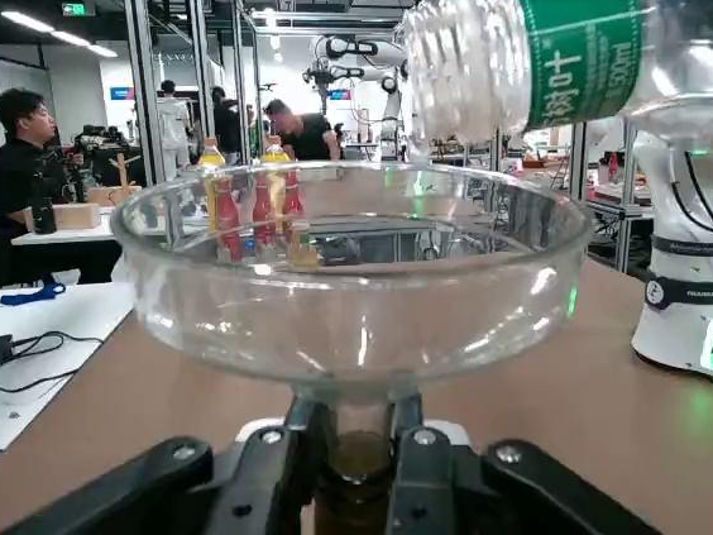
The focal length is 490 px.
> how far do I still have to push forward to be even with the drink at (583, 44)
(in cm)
About 4.9 centimeters, forward only.
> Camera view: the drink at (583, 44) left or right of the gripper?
Right, as far as I can tell.
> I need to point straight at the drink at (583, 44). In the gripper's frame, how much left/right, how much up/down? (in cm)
You'd move 8.2 centimeters to the right and 12.0 centimeters up.
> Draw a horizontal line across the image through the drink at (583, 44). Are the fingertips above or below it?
The fingertips appear below the drink at (583, 44) in the image.
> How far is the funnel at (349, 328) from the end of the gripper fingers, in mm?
The funnel at (349, 328) is 69 millimeters away.
